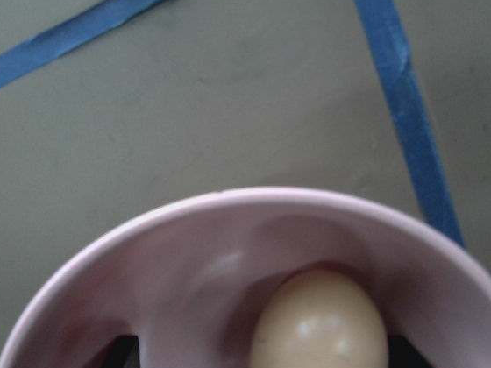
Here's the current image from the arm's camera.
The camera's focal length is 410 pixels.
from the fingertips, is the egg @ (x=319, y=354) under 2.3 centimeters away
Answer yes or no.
No.
